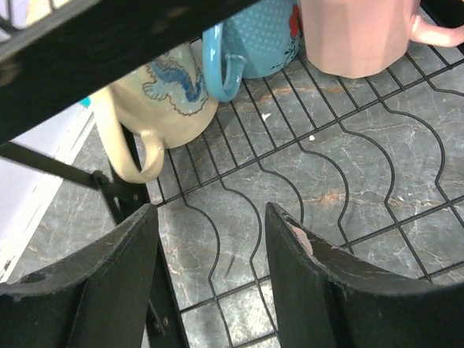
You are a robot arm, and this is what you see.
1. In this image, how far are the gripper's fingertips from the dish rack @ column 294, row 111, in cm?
19.1 centimetres
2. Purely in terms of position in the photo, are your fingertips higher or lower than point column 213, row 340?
Higher
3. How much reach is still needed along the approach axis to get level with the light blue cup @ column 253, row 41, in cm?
16.9 centimetres
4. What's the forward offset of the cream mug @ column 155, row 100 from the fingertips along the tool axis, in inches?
4.6 inches
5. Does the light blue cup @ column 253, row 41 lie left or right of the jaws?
Right
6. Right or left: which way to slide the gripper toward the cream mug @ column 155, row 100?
Left
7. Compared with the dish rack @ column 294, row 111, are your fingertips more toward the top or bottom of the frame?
Bottom
